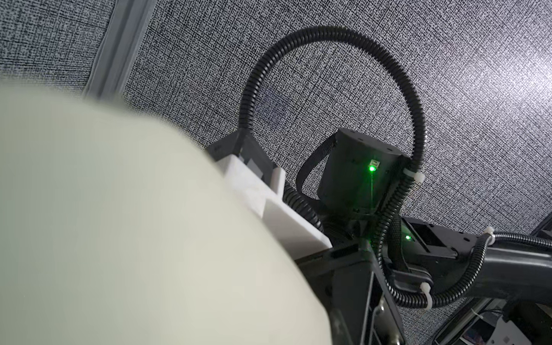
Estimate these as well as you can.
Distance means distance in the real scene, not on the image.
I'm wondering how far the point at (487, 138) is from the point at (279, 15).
~506 millimeters
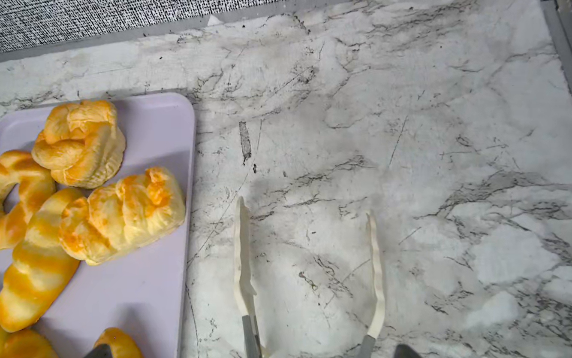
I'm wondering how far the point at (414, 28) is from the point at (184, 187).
~279 millimeters
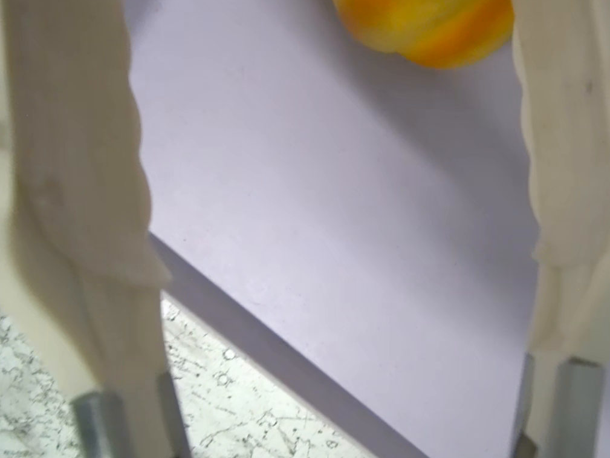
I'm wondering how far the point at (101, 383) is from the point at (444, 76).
~121 millimeters
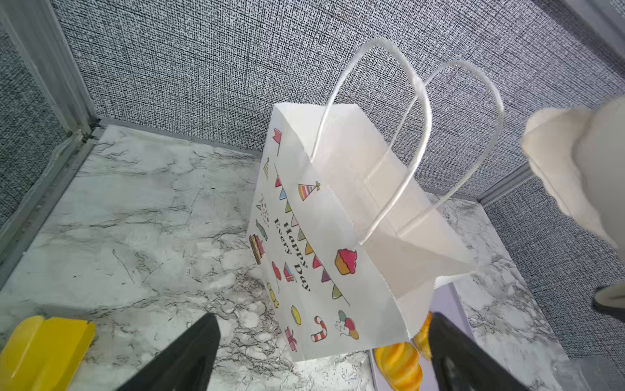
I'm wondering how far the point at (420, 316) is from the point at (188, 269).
~341 millimeters
